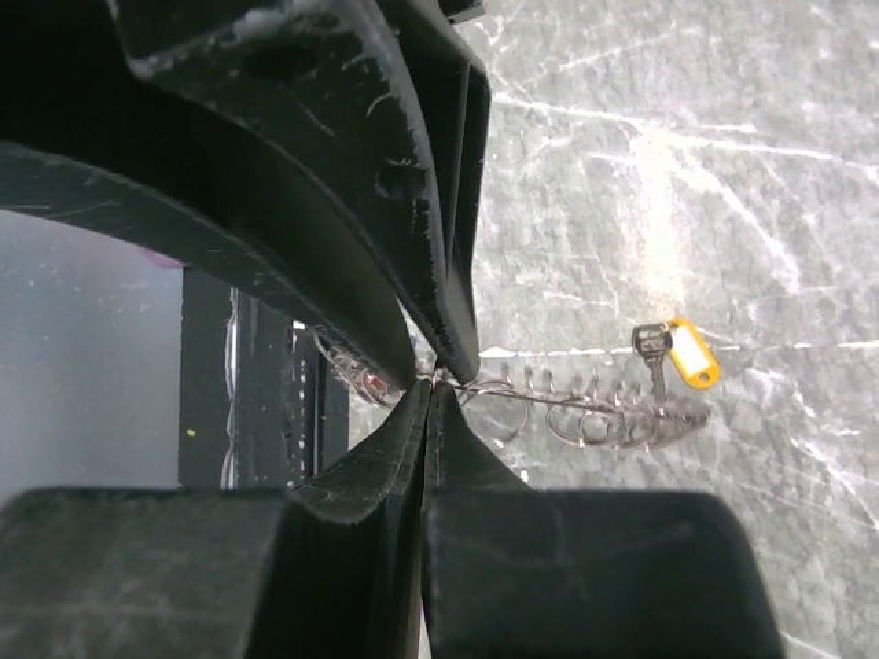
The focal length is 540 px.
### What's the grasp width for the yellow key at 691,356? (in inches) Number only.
0.9

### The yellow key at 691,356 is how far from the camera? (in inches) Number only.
13.8

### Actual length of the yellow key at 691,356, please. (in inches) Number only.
1.9

